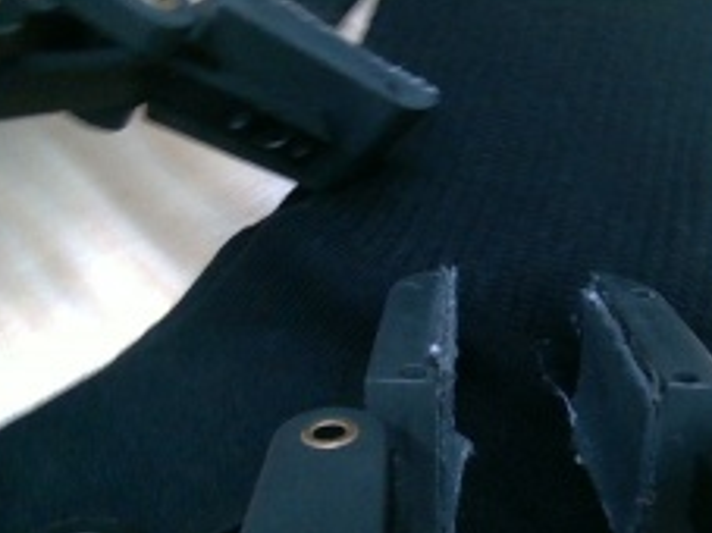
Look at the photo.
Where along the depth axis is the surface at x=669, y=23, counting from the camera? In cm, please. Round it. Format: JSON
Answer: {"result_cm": 14}
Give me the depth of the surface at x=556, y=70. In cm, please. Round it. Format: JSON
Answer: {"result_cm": 13}
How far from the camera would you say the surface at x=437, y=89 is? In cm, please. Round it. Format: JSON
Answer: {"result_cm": 13}
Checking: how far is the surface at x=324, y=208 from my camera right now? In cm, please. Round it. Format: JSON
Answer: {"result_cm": 11}
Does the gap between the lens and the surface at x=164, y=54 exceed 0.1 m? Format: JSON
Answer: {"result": false}
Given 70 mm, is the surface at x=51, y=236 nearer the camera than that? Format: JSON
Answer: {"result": false}
